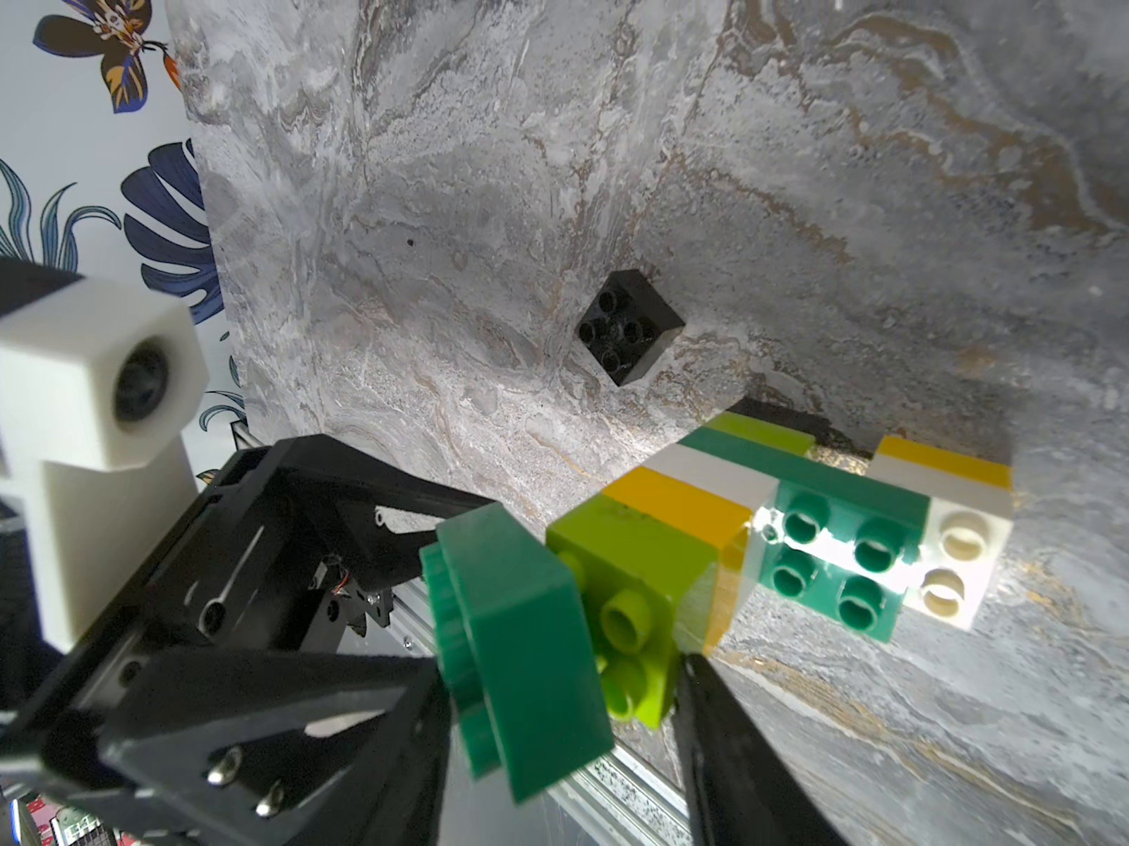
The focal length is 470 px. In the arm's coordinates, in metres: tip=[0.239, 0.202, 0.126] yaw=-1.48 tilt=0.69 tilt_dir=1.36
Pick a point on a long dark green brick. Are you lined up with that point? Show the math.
Long dark green brick: pixel (522, 651)
Going straight down, the gripper lands at: (574, 682)
Offset right in the picture ≈ 0.000 m
Offset up in the picture ≈ 0.016 m
Picture right, in the arm's axes = (cos(yaw), sin(yaw)) = (cos(-1.48), sin(-1.48)) = (0.091, -0.996)
Picture up, in the arm's axes = (-sin(yaw), cos(yaw)) = (0.996, 0.091)
Move = offset right · picture right + offset up · picture up = 0.000 · (0.091, -0.996) + 0.016 · (0.996, 0.091) = (0.016, 0.001) m
Goal = tip + move = (0.239, 0.202) + (0.016, 0.001) = (0.255, 0.203) m
Length of the move = √(0.016² + 0.001²) = 0.016 m
Lined up (within 0.02 m)? 0.016 < 0.02, so yes
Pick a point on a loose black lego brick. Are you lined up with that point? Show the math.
Loose black lego brick: pixel (628, 335)
Going straight down, the gripper lands at: (574, 682)
Offset right in the picture ≈ -0.052 m (as if seen from straight overhead; perspective puts the point's pixel right of the landing spot)
Offset up in the picture ≈ 0.051 m
Picture right, in the arm's axes = (cos(yaw), sin(yaw)) = (cos(-1.48), sin(-1.48)) = (0.091, -0.996)
Picture up, in the arm's axes = (-sin(yaw), cos(yaw)) = (0.996, 0.091)
Move = offset right · picture right + offset up · picture up = -0.052 · (0.091, -0.996) + 0.051 · (0.996, 0.091) = (0.046, 0.056) m
Goal = tip + move = (0.239, 0.202) + (0.046, 0.056) = (0.285, 0.258) m
Length of the move = √(0.046² + 0.056²) = 0.072 m
Lined up (within 0.02 m)? 0.072 ≥ 0.02, so no
